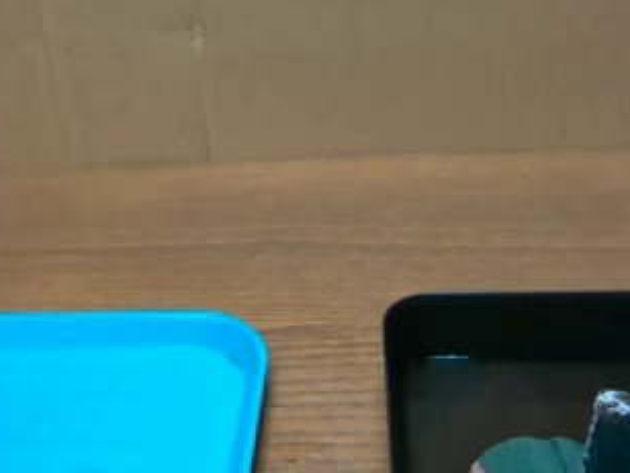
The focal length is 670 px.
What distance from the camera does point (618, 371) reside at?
364mm

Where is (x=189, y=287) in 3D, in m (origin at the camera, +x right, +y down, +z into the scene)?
(-0.088, 0.035, 0.462)

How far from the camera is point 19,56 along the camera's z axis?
613 millimetres

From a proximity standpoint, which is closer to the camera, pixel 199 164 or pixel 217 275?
pixel 217 275

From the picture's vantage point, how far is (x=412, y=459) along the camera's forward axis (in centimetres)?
32.2

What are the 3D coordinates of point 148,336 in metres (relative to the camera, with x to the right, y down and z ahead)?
(-0.102, 0.061, 0.404)

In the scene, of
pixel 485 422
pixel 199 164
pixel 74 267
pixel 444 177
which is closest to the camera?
pixel 485 422

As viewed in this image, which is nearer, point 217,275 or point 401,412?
point 401,412

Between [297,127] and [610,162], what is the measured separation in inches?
10.90

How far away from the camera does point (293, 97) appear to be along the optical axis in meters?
0.61

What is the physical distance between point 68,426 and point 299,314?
152 millimetres

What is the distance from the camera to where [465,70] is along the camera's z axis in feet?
1.93

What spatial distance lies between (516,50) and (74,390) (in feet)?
1.46

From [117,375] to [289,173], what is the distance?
28.7cm

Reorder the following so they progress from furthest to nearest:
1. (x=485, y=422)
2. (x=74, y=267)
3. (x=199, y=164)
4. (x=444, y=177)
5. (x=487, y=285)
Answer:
1. (x=199, y=164)
2. (x=444, y=177)
3. (x=74, y=267)
4. (x=487, y=285)
5. (x=485, y=422)

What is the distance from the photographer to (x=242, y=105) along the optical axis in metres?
0.62

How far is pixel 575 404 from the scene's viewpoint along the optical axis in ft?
1.14

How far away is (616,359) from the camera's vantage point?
0.37 metres

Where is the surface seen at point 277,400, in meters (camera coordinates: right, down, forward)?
(-0.021, 0.087, 0.362)

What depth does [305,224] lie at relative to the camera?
0.53 m

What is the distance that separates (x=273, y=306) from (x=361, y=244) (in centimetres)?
9.5

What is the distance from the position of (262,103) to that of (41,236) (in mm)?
232

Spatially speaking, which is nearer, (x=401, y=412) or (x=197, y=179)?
(x=401, y=412)
